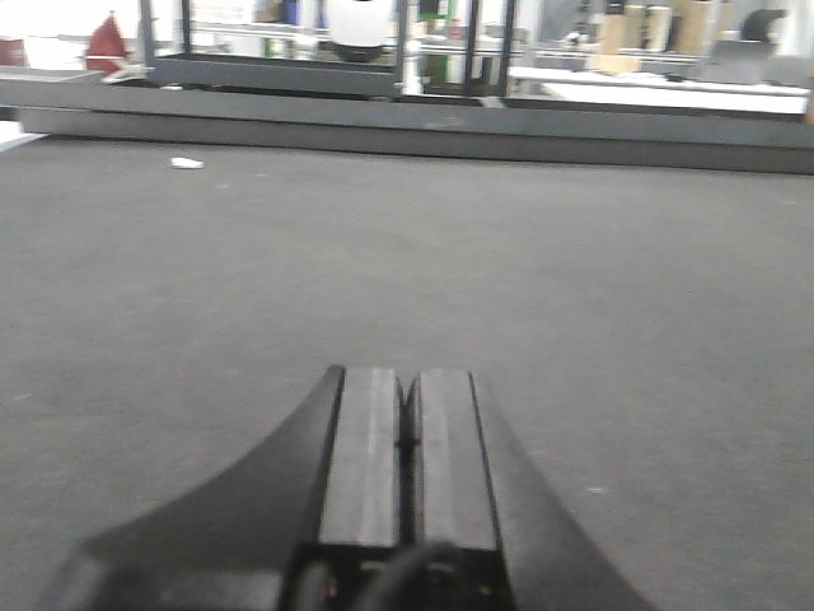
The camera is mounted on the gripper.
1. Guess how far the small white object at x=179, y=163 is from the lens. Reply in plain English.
The small white object at x=179, y=163 sits 83.8 centimeters from the camera.
